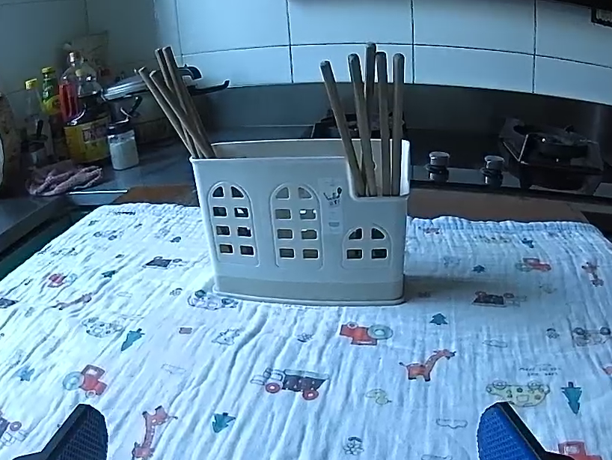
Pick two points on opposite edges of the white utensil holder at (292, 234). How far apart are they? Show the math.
Actual size ~ 18.6 cm
Edge pixels: (204, 219), (406, 223)
Apparent size = sqrt((406 - 204)**2 + (223 - 219)**2) = 202 px
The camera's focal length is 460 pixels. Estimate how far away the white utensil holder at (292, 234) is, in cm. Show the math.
Depth = focal length * actual size / apparent size = 460 * 18.6 / 202 = 42.4 cm
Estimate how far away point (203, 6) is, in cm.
112.4
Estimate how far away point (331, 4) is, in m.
1.05
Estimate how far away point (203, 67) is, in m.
1.22
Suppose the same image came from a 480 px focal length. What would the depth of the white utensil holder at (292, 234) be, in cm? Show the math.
Depth = focal length * actual size / apparent size = 480 * 18.6 / 202 = 44.2 cm
